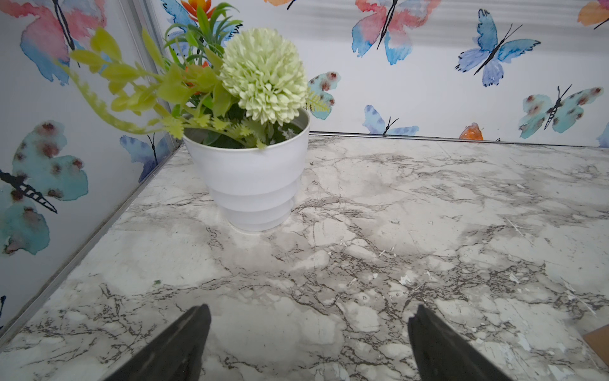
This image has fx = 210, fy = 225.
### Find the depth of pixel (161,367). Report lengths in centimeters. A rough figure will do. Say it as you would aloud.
seven centimetres

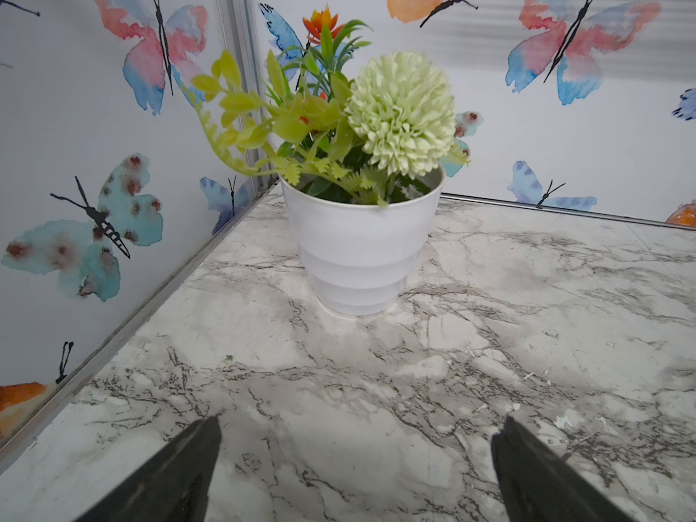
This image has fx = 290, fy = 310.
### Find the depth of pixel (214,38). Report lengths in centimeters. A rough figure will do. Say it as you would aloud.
forty centimetres

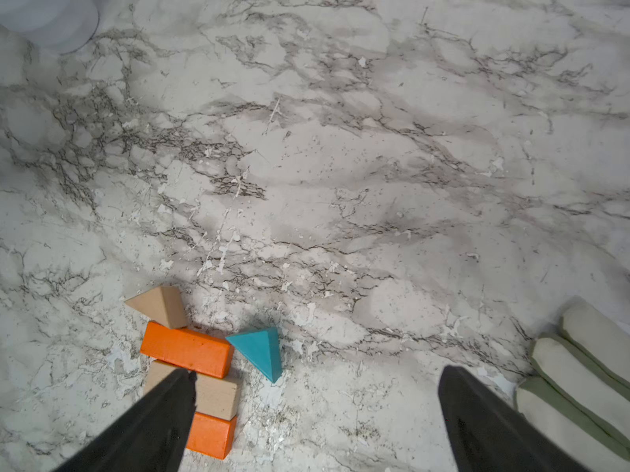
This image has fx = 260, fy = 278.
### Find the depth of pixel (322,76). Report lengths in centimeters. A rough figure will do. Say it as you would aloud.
thirty centimetres

